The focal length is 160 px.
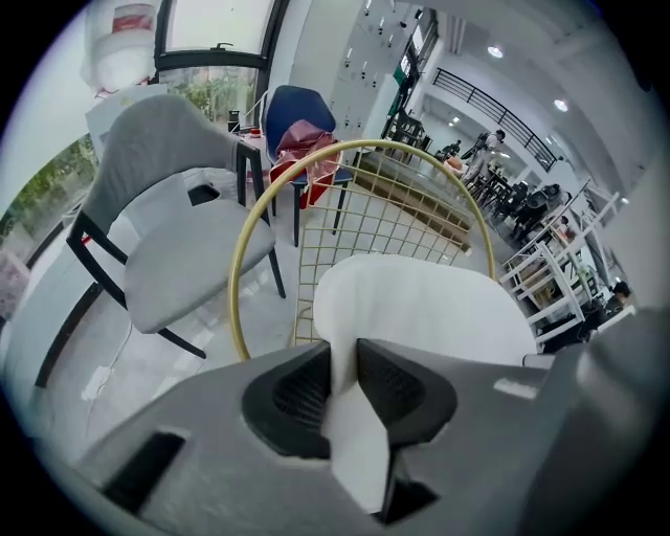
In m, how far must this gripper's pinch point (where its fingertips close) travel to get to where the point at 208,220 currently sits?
0.509

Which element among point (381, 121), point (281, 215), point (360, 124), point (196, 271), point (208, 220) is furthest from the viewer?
point (381, 121)

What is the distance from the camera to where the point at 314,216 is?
46.70 inches

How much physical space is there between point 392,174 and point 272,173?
163.4cm

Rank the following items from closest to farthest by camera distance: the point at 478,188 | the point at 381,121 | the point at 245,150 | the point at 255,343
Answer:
the point at 245,150 → the point at 255,343 → the point at 381,121 → the point at 478,188

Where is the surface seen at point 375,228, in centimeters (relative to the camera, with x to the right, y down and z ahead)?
(31.2, -32.2, 130.7)

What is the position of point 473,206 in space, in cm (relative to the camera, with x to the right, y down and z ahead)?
(30.5, -13.5, 28.1)

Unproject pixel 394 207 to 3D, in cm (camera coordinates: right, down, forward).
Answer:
(61.7, -65.4, 164.6)

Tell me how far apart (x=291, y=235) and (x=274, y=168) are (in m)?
0.433

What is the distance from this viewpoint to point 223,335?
1.861ft

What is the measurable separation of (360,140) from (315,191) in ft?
1.809

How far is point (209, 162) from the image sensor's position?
1.214 feet

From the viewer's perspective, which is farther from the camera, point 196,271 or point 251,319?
point 251,319

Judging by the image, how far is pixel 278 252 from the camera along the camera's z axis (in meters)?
0.906

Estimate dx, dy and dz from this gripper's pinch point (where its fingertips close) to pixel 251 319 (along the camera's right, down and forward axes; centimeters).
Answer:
(-40.1, 18.9, 53.4)

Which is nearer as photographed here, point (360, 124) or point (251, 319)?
point (251, 319)

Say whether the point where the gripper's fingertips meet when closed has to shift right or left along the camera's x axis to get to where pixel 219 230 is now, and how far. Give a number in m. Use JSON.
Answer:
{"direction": "left", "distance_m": 0.331}

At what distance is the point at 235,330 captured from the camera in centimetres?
15.9

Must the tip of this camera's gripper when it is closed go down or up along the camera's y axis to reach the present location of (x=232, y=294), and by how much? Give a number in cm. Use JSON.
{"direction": "up", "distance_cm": 2.1}

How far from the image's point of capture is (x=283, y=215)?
3.629 ft

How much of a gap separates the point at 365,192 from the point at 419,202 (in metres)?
0.673

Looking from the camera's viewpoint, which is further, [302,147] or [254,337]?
[302,147]

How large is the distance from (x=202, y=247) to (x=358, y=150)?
2041 mm

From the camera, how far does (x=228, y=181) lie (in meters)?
0.818

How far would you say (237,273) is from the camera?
0.164 metres

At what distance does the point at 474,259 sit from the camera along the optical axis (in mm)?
1598

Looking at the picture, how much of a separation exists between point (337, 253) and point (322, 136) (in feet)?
2.336
